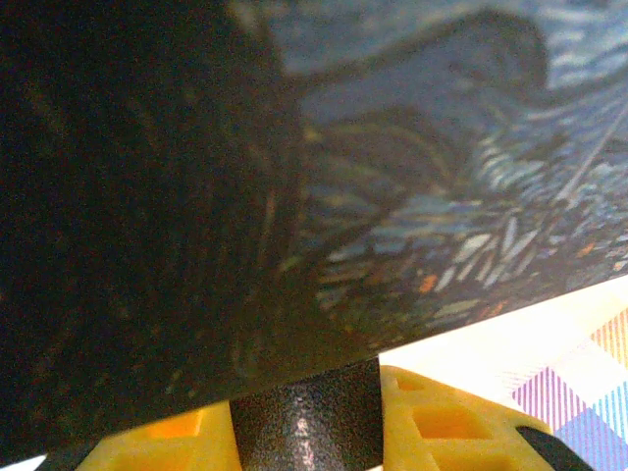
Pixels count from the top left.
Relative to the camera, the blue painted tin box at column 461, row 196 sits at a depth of 45 mm.
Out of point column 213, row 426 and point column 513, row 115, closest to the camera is point column 513, row 115.
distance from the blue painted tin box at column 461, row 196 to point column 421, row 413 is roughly 41 mm
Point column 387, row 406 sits 68 mm from the camera.
